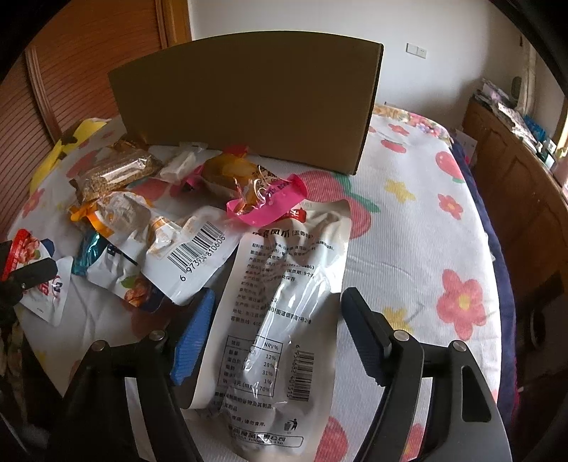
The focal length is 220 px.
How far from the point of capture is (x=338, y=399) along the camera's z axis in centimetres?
8.7

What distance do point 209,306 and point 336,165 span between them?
6.12 inches

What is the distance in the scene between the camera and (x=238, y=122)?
17.9 cm

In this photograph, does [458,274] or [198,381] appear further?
[458,274]

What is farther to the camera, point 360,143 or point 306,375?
point 360,143

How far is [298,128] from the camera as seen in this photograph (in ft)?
0.551

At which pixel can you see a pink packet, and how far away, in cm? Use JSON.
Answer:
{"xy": [269, 205], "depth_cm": 14.8}

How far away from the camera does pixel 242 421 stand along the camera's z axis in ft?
0.228

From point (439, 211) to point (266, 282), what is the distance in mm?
174

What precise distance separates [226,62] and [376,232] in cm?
17.9

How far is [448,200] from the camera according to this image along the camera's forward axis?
0.581ft

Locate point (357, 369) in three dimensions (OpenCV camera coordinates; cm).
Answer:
(4.2, 7.1, 9.6)

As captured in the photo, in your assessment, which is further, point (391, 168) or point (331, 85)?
point (391, 168)

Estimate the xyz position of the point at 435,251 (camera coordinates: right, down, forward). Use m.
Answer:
(0.124, 0.012, 0.141)

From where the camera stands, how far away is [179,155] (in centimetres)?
19.8

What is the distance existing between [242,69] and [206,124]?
0.074 meters

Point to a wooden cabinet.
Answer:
(525, 185)

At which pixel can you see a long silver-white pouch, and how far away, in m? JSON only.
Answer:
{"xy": [294, 256], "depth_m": 0.126}

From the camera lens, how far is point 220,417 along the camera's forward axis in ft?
0.234

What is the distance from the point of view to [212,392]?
0.264 ft
